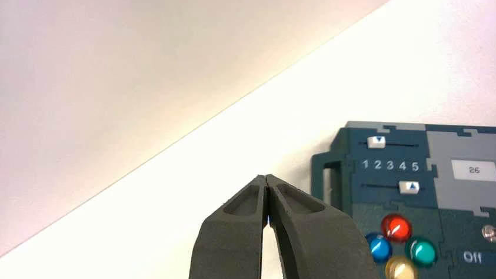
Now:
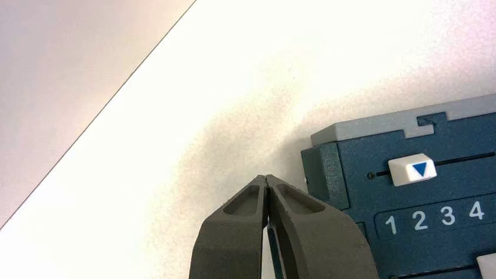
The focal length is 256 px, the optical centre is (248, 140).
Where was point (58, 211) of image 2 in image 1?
[192, 150]
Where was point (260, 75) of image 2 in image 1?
[314, 107]
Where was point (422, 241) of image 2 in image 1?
[377, 173]
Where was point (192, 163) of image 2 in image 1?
[269, 141]
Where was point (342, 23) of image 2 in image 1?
[362, 91]
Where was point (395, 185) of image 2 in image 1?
[368, 147]
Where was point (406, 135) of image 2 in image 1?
[377, 131]
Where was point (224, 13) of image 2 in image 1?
[301, 74]
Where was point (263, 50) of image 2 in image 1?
[318, 96]
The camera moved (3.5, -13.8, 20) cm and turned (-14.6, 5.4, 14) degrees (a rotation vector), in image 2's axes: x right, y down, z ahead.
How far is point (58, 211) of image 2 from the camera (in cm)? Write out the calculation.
Match in image 1: (192, 150)
Lens distortion: small
With the camera's turn undone = (192, 150) rotated by (14.6, -5.4, -14) degrees = (161, 101)
Parallax in y = 101 - 211 = -110 px
Pixels from centre = 101 - 140 = -39 px
Depth = (focal length * move down - pixels from centre * move ahead) / parallax = (256 * (-13.8) - (-39) * 20) / (-110) = (-3532.8 - (-780)) / (-110) = -2752.8 / (-110) = 25.0 cm
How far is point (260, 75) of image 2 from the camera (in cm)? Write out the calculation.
Match in image 1: (314, 107)
Lens distortion: small
With the camera's turn undone = (314, 107) rotated by (14.6, -5.4, -14) degrees = (274, 25)
Parallax in y = 25 - 75 = -50 px
Pixels from centre = 25 - 140 = -115 px
Depth = (focal length * move down - pixels from centre * move ahead) / parallax = (256 * (-13.8) - (-115) * 20) / (-50) = (-3532.8 - (-2300)) / (-50) = -1232.8 / (-50) = 24.7 cm
